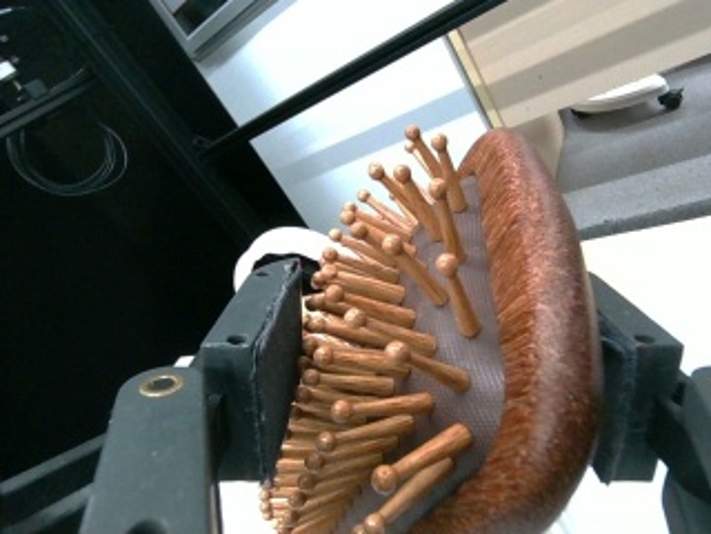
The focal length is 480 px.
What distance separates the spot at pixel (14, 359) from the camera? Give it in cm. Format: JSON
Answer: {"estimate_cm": 116.3}
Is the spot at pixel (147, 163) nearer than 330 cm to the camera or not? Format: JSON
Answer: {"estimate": true}
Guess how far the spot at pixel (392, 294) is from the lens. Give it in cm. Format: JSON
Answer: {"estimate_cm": 10.3}
